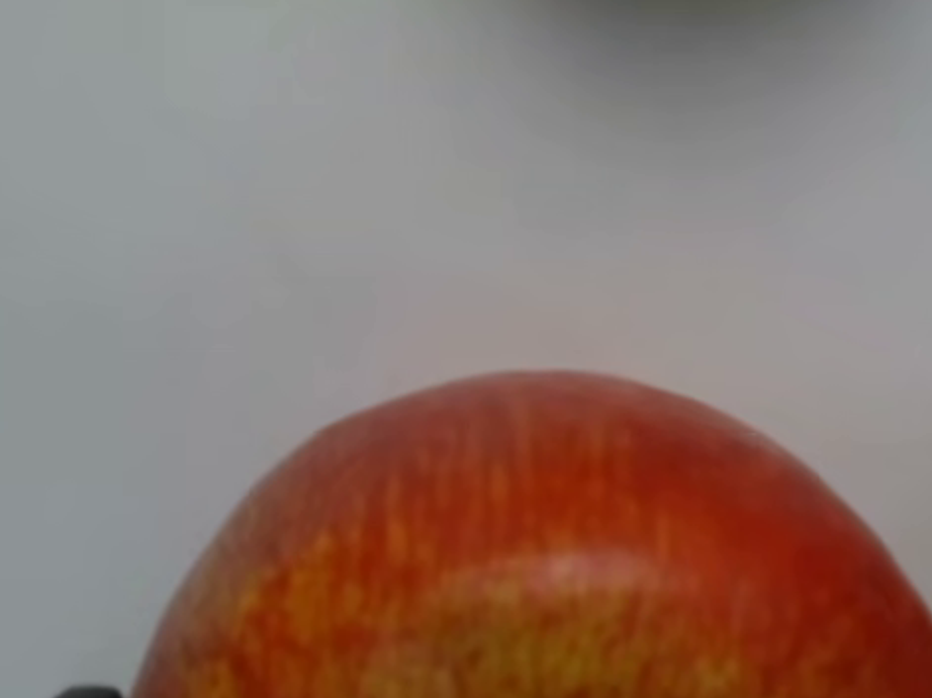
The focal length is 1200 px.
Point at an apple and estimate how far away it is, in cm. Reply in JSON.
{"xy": [553, 641], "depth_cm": 8.6}
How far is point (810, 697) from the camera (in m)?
0.09
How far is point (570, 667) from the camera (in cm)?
8.6
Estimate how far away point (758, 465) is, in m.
0.10
